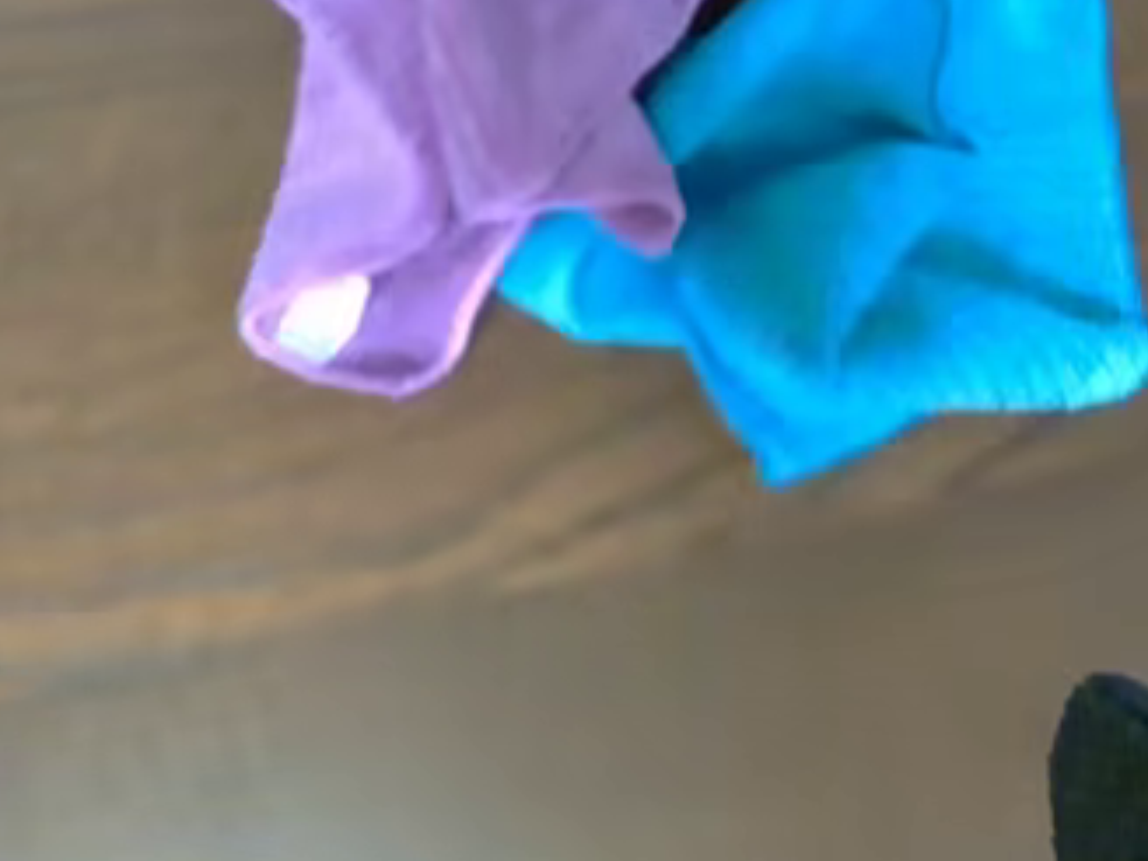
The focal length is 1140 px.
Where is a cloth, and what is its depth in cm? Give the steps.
Position in the image: (890, 288)
Edges: (707, 40), (1130, 392)
Size in pixels = sqrt((1130 - 707)**2 + (392 - 40)**2) = 550 px
True size ~ 15.8 cm
Distance from the camera = focal length * true size / size in pixels = 1140 * 15.8 / 550 = 32.7 cm
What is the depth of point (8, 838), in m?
0.326
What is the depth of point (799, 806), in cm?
32.0
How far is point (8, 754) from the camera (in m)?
0.333
